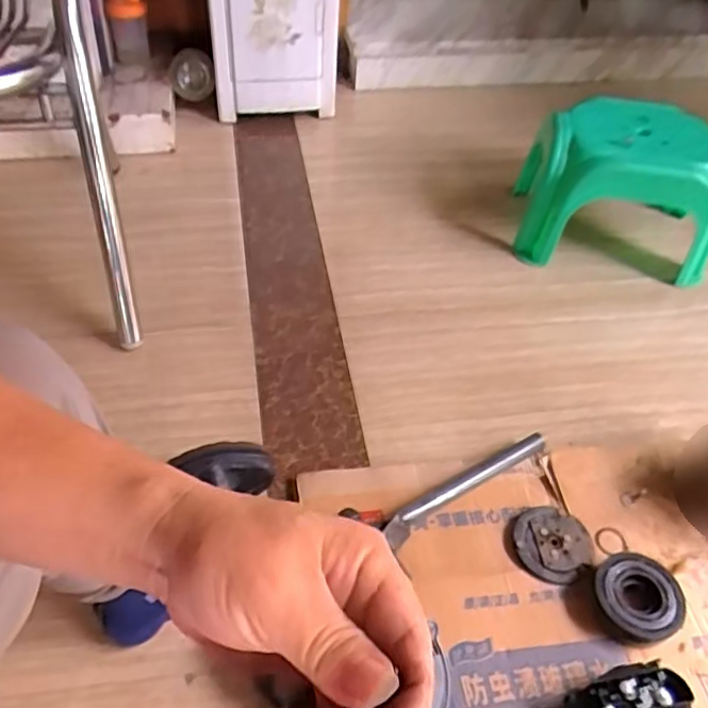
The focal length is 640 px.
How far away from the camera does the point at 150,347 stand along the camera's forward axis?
3.533ft

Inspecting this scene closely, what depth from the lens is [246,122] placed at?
64.75 inches

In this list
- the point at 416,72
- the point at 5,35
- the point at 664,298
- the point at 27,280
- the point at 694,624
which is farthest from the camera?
the point at 416,72

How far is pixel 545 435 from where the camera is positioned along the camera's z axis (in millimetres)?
990

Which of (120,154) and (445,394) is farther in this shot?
(120,154)

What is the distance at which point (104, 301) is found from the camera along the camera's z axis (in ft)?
3.53

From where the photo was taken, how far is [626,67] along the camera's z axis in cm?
204.0

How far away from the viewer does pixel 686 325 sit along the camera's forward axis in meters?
1.23

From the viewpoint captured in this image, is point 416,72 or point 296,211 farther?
point 416,72

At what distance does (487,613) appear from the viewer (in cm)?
78.8

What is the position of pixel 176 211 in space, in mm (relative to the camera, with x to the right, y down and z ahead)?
(-371, -297, 1338)

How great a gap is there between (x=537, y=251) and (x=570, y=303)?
0.455 feet

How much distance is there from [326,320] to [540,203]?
512 mm

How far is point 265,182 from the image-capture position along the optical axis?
4.996ft

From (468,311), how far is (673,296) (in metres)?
0.42

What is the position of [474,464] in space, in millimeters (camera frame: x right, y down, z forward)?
(173, 160, 930)

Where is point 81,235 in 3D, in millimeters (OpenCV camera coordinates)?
(-523, -227, 1224)

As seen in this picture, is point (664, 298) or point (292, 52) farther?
point (292, 52)

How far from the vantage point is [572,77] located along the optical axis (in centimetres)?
209.3

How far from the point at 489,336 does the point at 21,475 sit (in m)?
0.97

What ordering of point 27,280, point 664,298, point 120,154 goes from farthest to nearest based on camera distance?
point 120,154
point 664,298
point 27,280

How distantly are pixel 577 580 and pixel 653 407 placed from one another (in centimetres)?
38.0

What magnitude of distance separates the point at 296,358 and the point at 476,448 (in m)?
0.33
